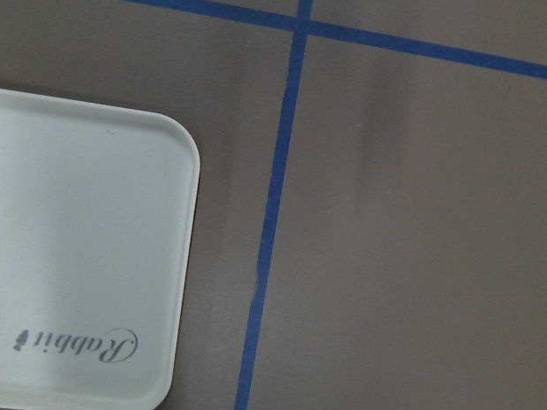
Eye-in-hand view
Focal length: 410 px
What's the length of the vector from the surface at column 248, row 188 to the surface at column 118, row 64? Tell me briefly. Roughly 12.5 centimetres.
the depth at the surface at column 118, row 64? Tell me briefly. Approximately 28.6 centimetres.
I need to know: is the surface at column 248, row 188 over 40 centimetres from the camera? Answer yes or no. No.
